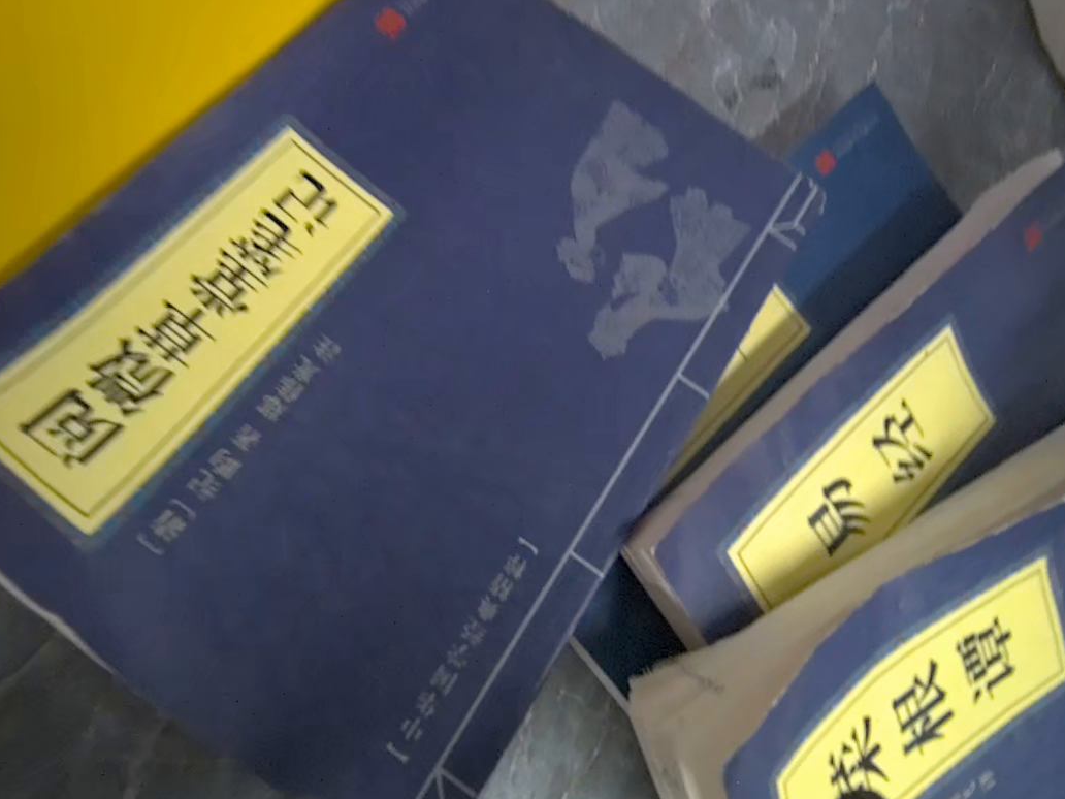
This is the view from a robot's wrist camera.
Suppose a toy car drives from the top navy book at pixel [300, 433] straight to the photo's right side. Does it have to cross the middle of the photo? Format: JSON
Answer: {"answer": "yes"}
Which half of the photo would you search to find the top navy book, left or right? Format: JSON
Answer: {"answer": "left"}
